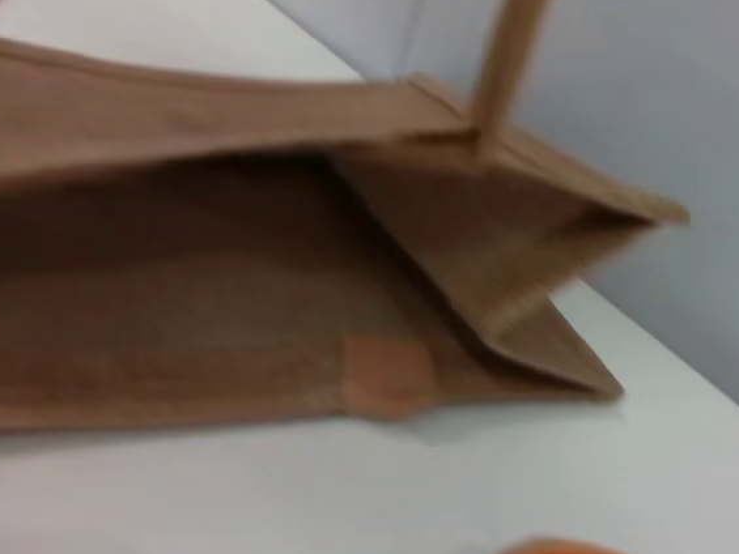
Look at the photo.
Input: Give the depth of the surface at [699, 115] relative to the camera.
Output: 38.1 centimeters.
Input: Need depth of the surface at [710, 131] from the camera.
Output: 37.9 centimeters.
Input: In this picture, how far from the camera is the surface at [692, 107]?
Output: 38.2 centimeters.
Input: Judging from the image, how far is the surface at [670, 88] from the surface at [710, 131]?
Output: 2.9 centimeters.
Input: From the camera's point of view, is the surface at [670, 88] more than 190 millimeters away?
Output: Yes.
